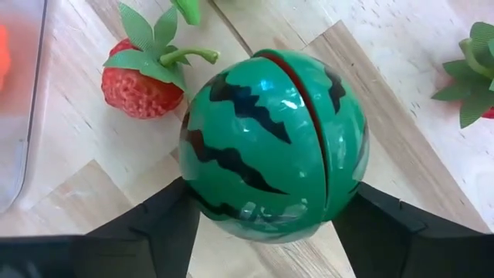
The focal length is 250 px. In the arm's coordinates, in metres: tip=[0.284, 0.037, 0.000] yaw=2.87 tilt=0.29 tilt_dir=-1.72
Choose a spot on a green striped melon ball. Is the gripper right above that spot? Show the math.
Green striped melon ball: pixel (266, 139)
Spot straight below the gripper: (270, 179)
Gap right in the picture ≈ -0.004 m
Gap up in the picture ≈ 0.021 m
Picture right, in the arm's axes = (cos(yaw), sin(yaw)) = (cos(2.87), sin(2.87)) = (-0.963, 0.268)
Picture up, in the arm's axes = (-sin(yaw), cos(yaw)) = (-0.268, -0.963)
Move = gap right * picture right + gap up * picture up = -0.004 * (-0.963, 0.268) + 0.021 * (-0.268, -0.963) = (-0.002, -0.021) m
New position = tip + move = (0.284, 0.037) + (-0.002, -0.021) = (0.282, 0.016) m
Distance to move = sqrt((-0.002)^2 + (-0.021)^2) = 0.021 m
Lined up (within 0.02 m)? 0.021 >= 0.02, so no
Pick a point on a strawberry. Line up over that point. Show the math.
Strawberry: pixel (135, 86)
Spot straight below the gripper: (270, 179)
Gap right in the picture ≈ -0.050 m
Gap up in the picture ≈ 0.038 m
Picture right, in the arm's axes = (cos(yaw), sin(yaw)) = (cos(2.87), sin(2.87)) = (-0.963, 0.268)
Picture up, in the arm's axes = (-sin(yaw), cos(yaw)) = (-0.268, -0.963)
Move = gap right * picture right + gap up * picture up = -0.050 * (-0.963, 0.268) + 0.038 * (-0.268, -0.963) = (0.038, -0.050) m
New position = tip + move = (0.284, 0.037) + (0.038, -0.050) = (0.322, -0.013) m
Distance to move = sqrt(0.038^2 + (-0.050)^2) = 0.063 m
Lined up before moving (within 0.02 m)? 0.063 >= 0.02, so no
